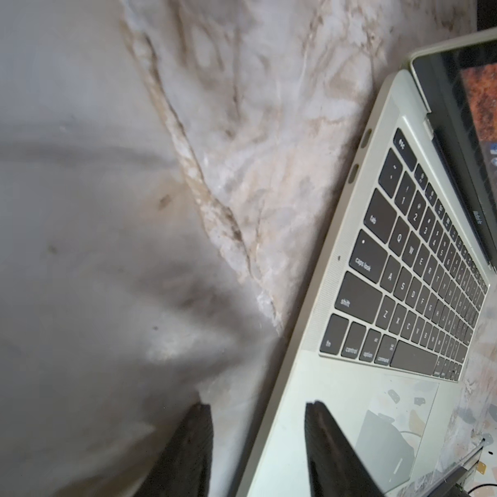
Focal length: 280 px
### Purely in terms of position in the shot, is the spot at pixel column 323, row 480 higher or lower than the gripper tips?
lower

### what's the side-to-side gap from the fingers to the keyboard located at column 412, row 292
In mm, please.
96 mm to the right

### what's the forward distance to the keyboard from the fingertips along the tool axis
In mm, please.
approximately 84 mm

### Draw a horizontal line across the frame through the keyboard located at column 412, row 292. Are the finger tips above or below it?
below

